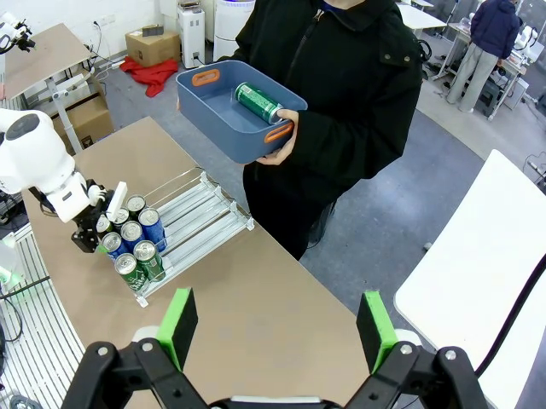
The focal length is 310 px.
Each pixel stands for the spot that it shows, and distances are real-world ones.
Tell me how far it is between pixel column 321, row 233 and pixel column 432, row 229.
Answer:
About 3.0 ft.
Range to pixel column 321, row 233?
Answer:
About 5.9 ft.
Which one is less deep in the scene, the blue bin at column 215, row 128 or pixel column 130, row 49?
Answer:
The blue bin at column 215, row 128.
